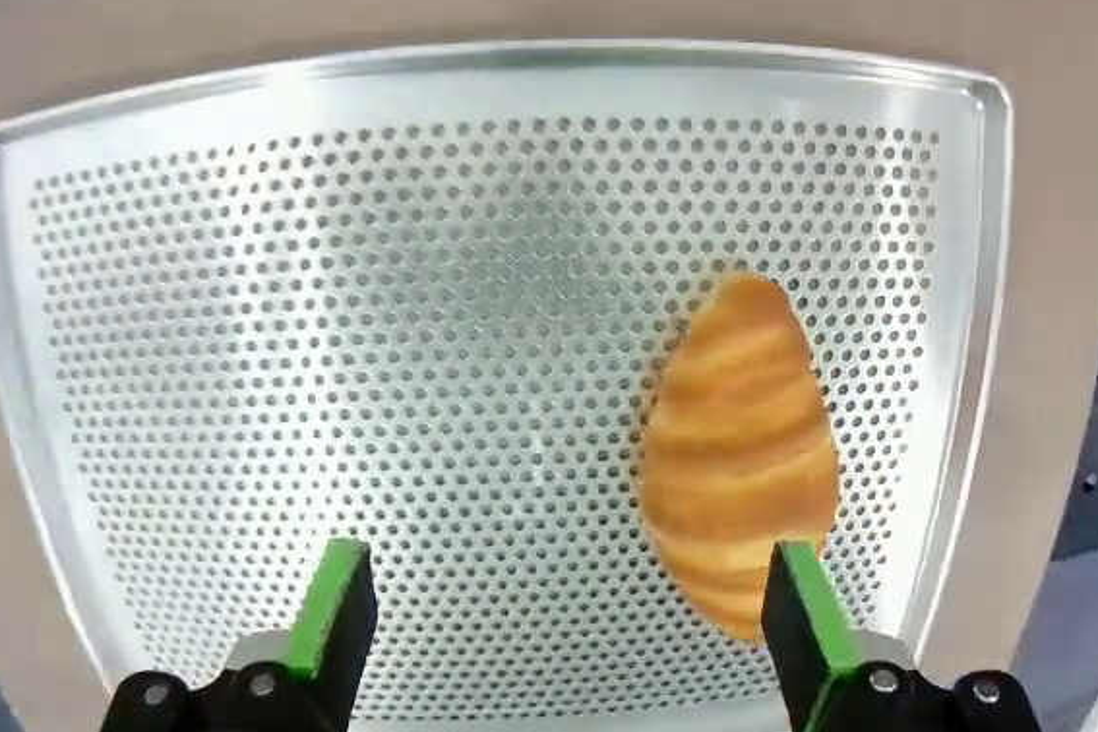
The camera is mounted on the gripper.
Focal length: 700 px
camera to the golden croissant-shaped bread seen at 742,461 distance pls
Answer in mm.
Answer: 215mm
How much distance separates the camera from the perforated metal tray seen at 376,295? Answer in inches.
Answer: 9.3in
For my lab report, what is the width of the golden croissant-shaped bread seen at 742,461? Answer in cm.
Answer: 6.5cm
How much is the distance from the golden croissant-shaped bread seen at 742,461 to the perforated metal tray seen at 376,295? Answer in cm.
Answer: 13.5cm
